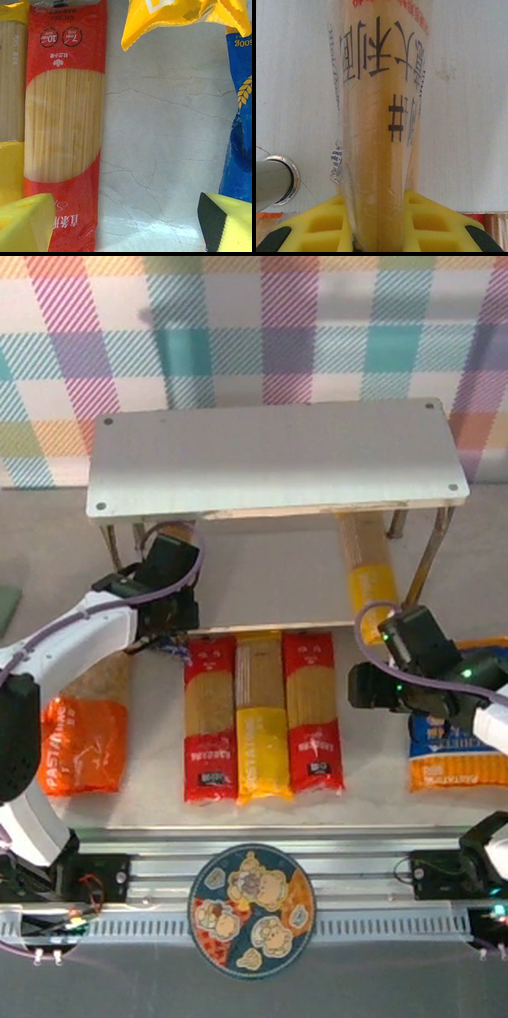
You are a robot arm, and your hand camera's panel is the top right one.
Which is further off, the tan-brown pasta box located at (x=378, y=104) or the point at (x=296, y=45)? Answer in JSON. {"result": "point at (x=296, y=45)"}
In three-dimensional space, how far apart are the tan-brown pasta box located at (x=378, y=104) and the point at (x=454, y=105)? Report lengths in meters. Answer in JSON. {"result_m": 0.094}
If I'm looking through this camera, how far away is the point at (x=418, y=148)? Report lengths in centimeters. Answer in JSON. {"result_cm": 12.8}
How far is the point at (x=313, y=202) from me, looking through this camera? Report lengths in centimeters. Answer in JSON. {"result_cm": 12.5}
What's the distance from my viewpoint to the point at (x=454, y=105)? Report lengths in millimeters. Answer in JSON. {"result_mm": 135}
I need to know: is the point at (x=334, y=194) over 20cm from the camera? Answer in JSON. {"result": false}
